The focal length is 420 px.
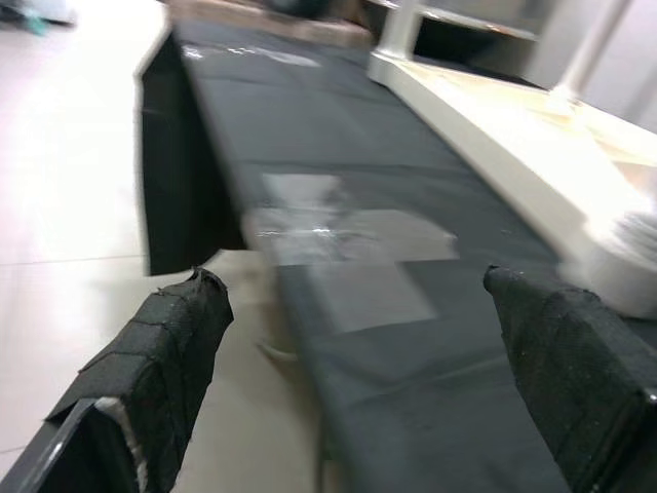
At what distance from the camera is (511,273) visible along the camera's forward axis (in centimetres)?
10.1

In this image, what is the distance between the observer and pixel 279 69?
554 mm

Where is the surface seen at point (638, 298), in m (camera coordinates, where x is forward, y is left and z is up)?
(0.241, -0.174, -0.029)

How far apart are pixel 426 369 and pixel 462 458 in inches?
1.66

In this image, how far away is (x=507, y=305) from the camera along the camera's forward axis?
3.83 inches

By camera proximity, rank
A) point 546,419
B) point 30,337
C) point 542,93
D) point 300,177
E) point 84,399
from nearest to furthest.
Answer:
point 84,399, point 546,419, point 300,177, point 542,93, point 30,337

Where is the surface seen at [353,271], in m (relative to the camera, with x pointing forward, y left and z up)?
(0.239, -0.011, -0.013)

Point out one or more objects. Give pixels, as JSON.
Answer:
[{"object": "clear plastic wrap", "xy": [339, 220]}]

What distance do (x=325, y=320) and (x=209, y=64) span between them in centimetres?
42.9

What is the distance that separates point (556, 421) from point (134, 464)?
72mm

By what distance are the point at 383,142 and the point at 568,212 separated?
181 mm

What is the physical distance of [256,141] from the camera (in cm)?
35.9

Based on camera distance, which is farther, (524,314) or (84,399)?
(524,314)

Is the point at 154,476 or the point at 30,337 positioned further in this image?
the point at 30,337

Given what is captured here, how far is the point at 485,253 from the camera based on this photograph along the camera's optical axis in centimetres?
28.8

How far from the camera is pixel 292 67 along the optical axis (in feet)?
1.882

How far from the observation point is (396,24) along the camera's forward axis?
621 millimetres

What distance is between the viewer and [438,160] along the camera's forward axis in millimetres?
415
